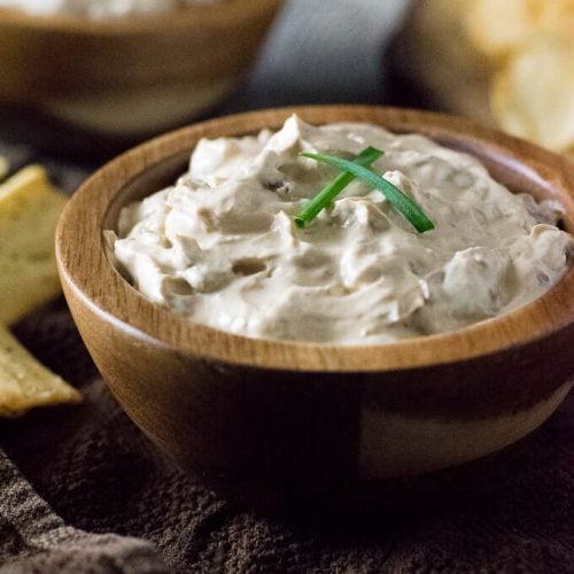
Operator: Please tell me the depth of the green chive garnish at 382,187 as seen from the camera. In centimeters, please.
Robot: 31.4cm
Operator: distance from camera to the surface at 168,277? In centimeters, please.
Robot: 30.4cm
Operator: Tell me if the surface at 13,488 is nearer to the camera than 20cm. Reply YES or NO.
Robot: NO
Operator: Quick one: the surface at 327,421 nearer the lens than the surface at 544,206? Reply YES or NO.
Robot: YES
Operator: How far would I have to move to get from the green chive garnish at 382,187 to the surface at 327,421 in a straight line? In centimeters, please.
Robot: 5.5cm
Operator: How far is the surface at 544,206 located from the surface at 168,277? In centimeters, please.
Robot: 8.8cm
